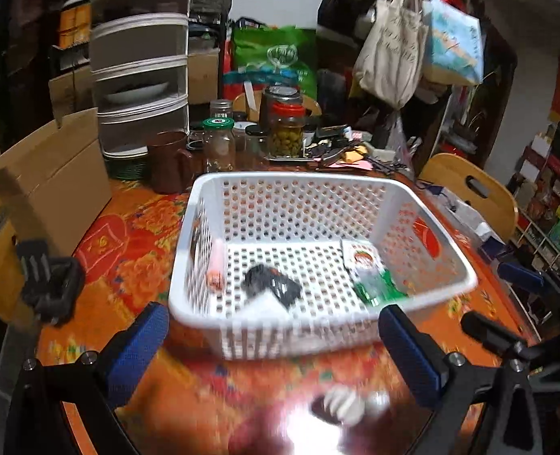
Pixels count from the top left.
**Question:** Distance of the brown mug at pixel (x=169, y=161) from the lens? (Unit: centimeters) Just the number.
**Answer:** 44.0

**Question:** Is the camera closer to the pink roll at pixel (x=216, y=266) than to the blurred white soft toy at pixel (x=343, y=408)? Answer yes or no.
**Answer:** no

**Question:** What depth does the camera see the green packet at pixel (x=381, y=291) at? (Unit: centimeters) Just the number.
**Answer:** 31.5

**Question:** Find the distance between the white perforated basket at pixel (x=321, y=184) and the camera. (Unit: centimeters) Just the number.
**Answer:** 34.2

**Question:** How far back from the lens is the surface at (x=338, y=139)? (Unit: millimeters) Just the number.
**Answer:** 653

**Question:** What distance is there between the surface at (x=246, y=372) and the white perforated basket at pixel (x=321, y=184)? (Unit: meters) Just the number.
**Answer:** 0.261

